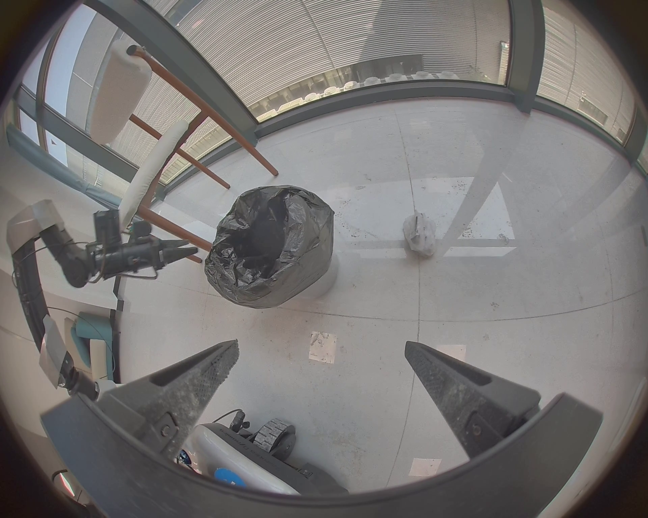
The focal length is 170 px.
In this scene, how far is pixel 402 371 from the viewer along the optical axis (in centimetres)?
35.1

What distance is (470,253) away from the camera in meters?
0.361

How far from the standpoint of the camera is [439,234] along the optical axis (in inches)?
15.96

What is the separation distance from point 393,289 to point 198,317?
0.805 meters

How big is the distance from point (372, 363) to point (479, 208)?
0.506 m

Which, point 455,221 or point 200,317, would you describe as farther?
point 200,317

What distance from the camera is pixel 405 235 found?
15.76 inches

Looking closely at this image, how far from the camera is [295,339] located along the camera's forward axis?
0.478m

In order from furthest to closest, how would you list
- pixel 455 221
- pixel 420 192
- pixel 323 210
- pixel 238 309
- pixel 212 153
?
pixel 212 153 → pixel 238 309 → pixel 420 192 → pixel 455 221 → pixel 323 210

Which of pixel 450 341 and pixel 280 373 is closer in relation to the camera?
pixel 450 341

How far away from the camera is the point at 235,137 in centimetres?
50.3

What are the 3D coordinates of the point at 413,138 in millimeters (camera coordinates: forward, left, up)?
(514, -331, 443)

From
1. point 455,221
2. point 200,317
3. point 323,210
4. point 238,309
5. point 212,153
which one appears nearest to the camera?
point 323,210

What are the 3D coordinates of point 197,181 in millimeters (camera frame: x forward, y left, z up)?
(1113, 966, 605)

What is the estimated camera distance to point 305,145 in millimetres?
711

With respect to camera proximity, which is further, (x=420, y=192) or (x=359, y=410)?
(x=420, y=192)

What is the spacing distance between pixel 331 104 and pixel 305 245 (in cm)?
84.8

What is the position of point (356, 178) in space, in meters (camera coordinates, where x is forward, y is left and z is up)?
(0.554, -0.114, 0.274)

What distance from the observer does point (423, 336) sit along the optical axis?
0.358 meters

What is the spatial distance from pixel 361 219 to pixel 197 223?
0.951 metres

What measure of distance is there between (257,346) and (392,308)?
432 millimetres

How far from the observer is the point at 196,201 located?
3.278ft

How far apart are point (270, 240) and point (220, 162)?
1.111 meters
